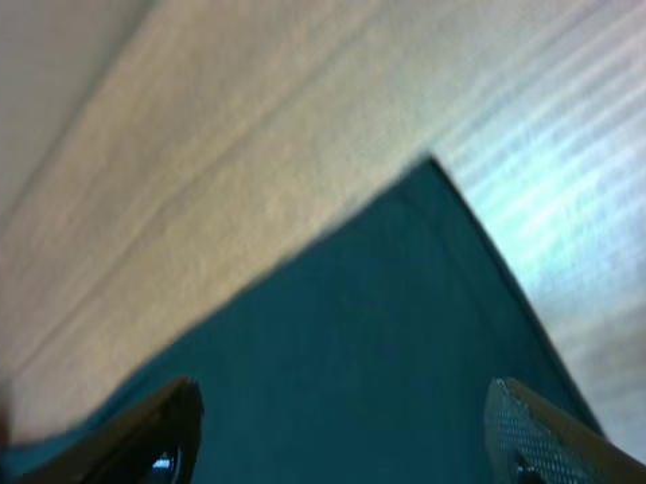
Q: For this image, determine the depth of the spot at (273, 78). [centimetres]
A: 30.2 centimetres
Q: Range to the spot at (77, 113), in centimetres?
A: 43.9 centimetres
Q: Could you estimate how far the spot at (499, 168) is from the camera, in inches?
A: 8.6 inches
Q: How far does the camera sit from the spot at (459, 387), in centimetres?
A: 22.6 centimetres
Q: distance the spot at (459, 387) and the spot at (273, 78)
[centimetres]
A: 23.0 centimetres
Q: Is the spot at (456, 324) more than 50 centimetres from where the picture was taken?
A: nope
